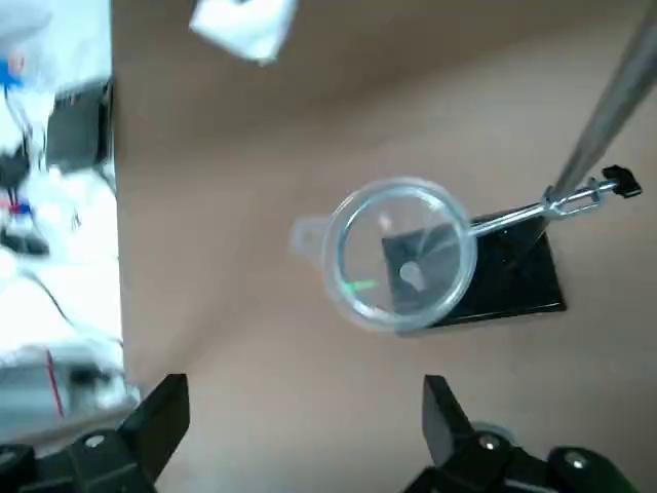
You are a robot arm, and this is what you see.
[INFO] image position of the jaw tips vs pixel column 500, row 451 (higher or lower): higher
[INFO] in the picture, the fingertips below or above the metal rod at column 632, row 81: below
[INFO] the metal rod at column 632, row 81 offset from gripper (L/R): right 9 centimetres
